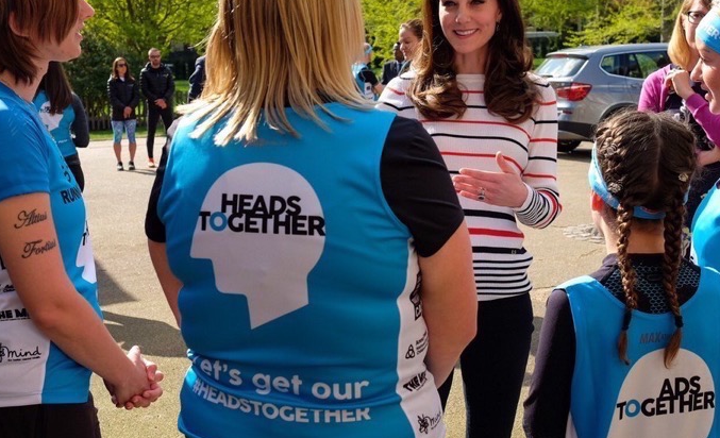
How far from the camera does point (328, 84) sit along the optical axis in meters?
1.74

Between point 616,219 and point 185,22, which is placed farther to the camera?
point 185,22

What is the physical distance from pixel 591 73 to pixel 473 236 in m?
11.9

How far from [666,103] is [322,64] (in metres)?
2.89

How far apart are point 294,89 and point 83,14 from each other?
883mm

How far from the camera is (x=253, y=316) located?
1716 mm

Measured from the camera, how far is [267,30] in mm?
1733

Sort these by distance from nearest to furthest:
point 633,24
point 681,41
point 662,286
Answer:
point 662,286
point 681,41
point 633,24

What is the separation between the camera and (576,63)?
14.3m

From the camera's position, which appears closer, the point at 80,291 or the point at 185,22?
the point at 80,291

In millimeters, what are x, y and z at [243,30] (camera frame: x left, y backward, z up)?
(231, -1760, 373)

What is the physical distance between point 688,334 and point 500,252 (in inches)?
34.3

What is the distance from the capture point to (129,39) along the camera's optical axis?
2752 cm

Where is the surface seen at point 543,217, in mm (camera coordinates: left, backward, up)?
(-604, -2900, 5)

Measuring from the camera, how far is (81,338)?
2.10 metres

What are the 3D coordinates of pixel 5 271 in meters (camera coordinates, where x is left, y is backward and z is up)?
(0.81, -2.09, -0.12)

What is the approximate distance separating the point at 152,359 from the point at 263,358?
3758 millimetres

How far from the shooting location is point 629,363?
206 cm

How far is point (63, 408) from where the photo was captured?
2.18 meters

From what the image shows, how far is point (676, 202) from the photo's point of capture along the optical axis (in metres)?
2.08

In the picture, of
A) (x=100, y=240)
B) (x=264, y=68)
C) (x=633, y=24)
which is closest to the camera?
(x=264, y=68)

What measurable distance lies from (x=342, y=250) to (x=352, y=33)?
1.52 feet

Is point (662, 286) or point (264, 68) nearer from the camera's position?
point (264, 68)
